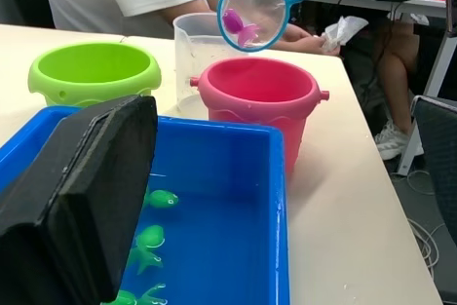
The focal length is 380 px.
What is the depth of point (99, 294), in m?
0.069
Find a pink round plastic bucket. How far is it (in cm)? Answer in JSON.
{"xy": [255, 91], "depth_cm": 39.3}
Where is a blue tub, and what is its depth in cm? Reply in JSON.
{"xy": [223, 252], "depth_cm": 27.0}
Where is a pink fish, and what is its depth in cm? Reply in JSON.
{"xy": [232, 20], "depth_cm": 39.2}
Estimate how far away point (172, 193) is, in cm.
31.3
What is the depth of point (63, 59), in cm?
38.0
